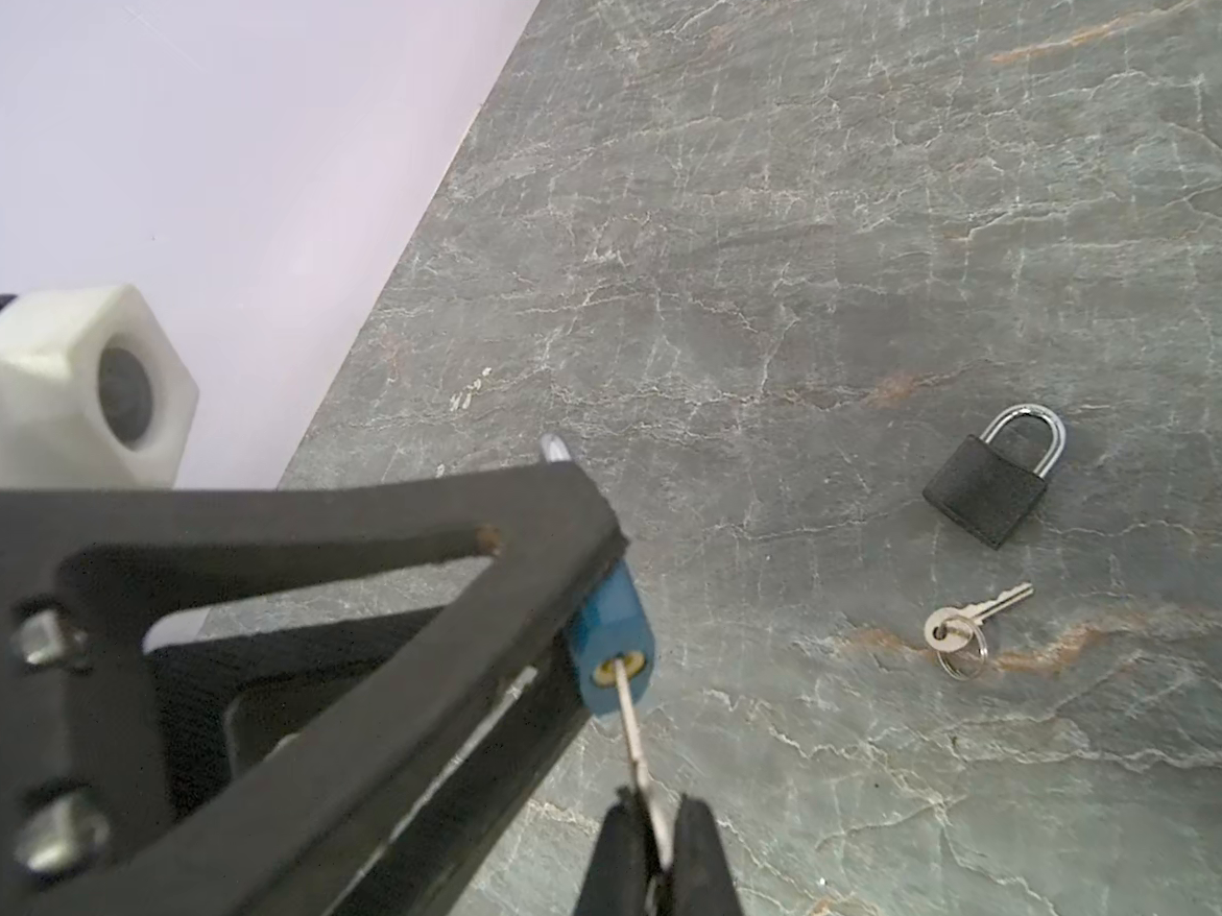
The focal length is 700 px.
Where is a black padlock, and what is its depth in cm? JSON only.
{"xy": [984, 489], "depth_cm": 25.6}
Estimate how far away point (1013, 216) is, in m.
0.304
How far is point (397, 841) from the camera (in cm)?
9.1
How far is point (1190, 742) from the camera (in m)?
0.210
